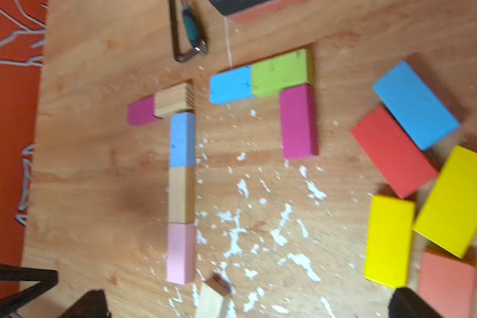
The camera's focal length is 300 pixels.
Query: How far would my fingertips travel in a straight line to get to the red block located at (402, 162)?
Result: 0.164m
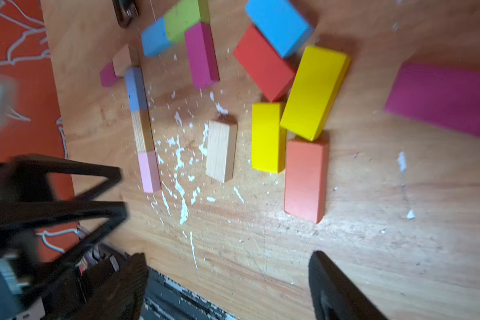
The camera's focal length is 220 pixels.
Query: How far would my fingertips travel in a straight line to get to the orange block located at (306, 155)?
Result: 0.108m
